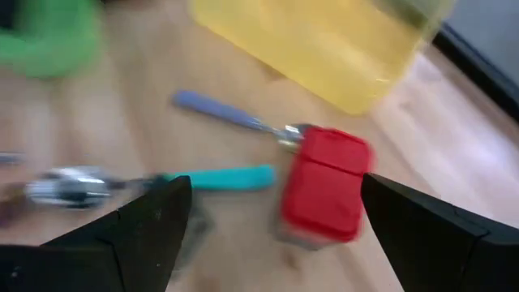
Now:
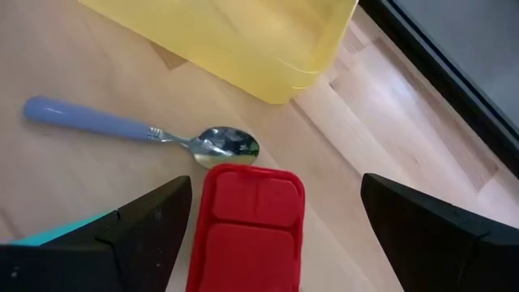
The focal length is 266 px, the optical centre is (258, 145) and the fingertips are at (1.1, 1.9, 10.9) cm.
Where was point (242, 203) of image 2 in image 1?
[328, 153]
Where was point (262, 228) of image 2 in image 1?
[342, 171]
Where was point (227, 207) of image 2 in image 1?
[318, 153]
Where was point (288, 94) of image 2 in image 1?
[364, 105]
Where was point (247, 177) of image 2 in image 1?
[333, 137]
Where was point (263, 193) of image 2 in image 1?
[343, 150]
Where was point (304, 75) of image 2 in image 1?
[376, 84]
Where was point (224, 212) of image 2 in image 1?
[315, 156]
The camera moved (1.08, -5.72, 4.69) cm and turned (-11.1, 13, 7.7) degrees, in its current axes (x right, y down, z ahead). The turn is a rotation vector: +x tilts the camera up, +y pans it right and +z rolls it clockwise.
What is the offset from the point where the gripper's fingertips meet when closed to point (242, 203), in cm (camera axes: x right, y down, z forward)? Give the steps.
Same point in image 1: (328, 153)
Lens distortion: small
Without the rotation = (328, 153) rotated by (11.1, -13, -7.7) degrees = (264, 96)
Parallax in y = 96 − 203 = -107 px
Pixels from centre = 96 − 145 = -49 px
Depth = (focal length × move down − pixels from centre × move ahead) / parallax = (266 × (-5.72) − (-49) × 4.69) / (-107) = (-1521.52 − (-229.81)) / (-107) = -1291.71 / (-107) = 12.1 cm
Right of the camera = (x − centre x) × depth / focal length = (242 − 258) × 12.1 / 266 = -0.7 cm
Down from the camera = (y − centre y) × depth / focal length = (203 − 145) × 12.1 / 266 = 2.6 cm
From the fingertips = (right, down, depth) − fingertips = (-0.7, 2.6, 12.1) − (1.1, 1.9, 10.9) = (-1.8, 0.7, 1.2) cm
If I closed now, would that point be between the fingertips? maybe
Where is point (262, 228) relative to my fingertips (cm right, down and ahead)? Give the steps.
Same point in image 1: (342, 171)
Lens distortion: small
Without the rotation = (342, 171) rotated by (11.1, -13, -7.7) degrees = (278, 112)
Parallax in y = 112 − 228 = -116 px
Pixels from centre = 112 − 145 = -33 px
Depth = (focal length × move down − pixels from centre × move ahead) / parallax = (266 × (-5.72) − (-33) × 4.69) / (-116) = (-1521.52 − (-154.77)) / (-116) = -1366.75 / (-116) = 11.8 cm
Right of the camera = (x − centre x) × depth / focal length = (262 − 258) × 11.8 / 266 = 0.2 cm
Down from the camera = (y − centre y) × depth / focal length = (228 − 145) × 11.8 / 266 = 3.7 cm
From the fingertips = (right, down, depth) − fingertips = (0.2, 3.7, 11.8) − (1.1, 1.9, 10.9) = (-0.9, 1.8, 0.9) cm
If I closed now, would that point be between the fingertips? no
